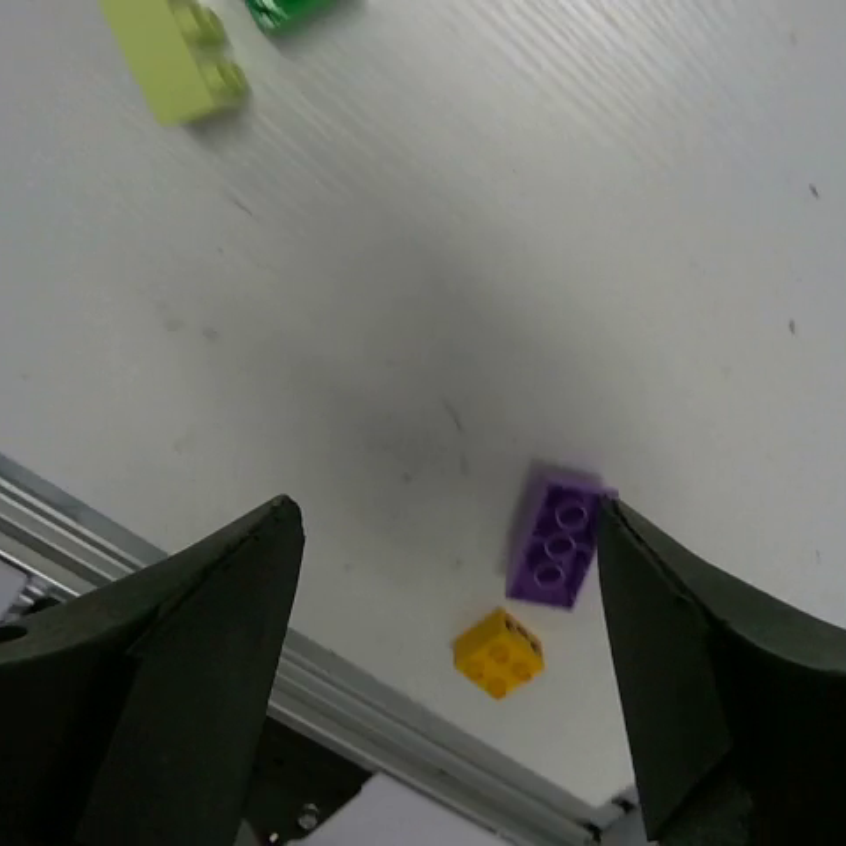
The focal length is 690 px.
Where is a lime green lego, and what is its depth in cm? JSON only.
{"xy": [170, 43], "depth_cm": 20.3}
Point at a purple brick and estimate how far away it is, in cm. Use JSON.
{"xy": [557, 536], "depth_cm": 29.1}
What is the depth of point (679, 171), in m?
0.245
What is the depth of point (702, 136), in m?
0.240
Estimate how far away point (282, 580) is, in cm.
13.2
